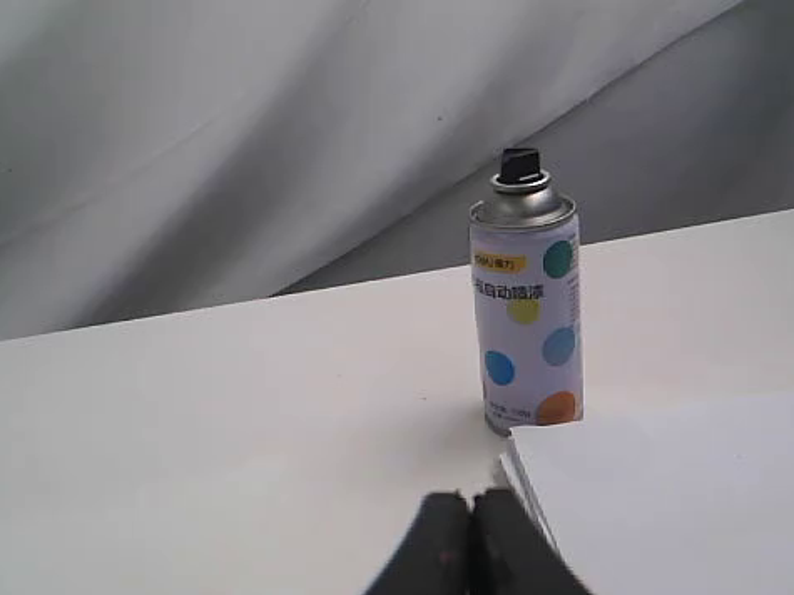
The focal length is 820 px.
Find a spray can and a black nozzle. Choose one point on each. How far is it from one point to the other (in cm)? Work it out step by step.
Spray can: at (524, 226), depth ≈ 41.5 cm
Black nozzle: at (520, 162), depth ≈ 41.9 cm
Offset across the image ≈ 3.3 cm
Depth offset = 41.9 - 41.5 = 0.4 cm
Straight-line distance = √(offset across the image² + depth offset²) = √(3.3² + 0.4²) = 3.3 cm
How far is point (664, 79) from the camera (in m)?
1.008
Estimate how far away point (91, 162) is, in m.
0.861
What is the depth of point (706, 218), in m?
1.104
